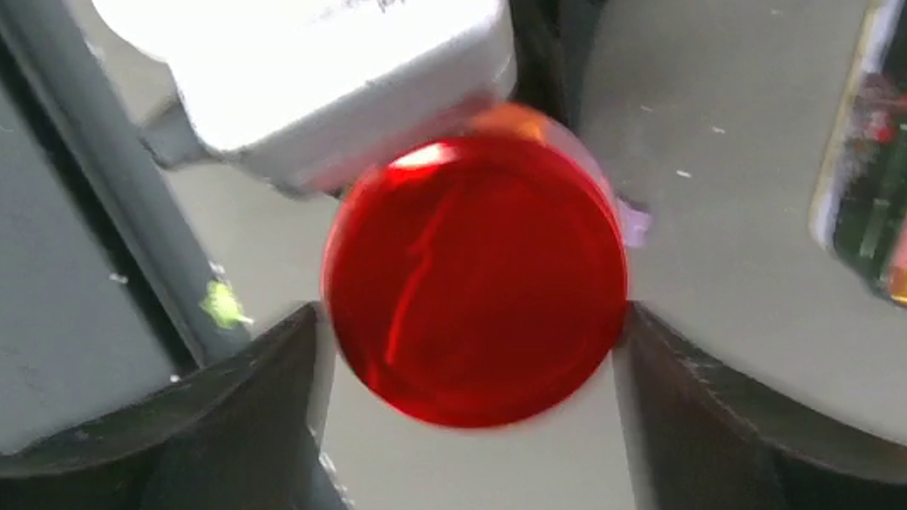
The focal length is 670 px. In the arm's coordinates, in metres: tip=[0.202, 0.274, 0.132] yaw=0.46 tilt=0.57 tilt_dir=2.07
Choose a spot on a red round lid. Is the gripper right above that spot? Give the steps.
Red round lid: at (474, 285)
Where the gripper would land: (474, 314)
Gap right in the image: about 0.000 m
Gap up in the image: about 0.012 m
Image right, in the arm's axes = (cos(yaw), sin(yaw)) = (cos(0.46), sin(0.46)) = (0.896, 0.444)
Image up, in the arm's axes = (-sin(yaw), cos(yaw)) = (-0.444, 0.896)
Move = gap right * image right + gap up * image up = 0.000 * (0.896, 0.444) + 0.012 * (-0.444, 0.896) = (-0.005, 0.011) m
Target = tip + move = (0.202, 0.274) + (-0.005, 0.011) = (0.197, 0.285) m
Distance to move = sqrt((-0.005)^2 + 0.011^2) = 0.012 m
Lined up (within 0.02 m)? 0.012 < 0.02, so yes
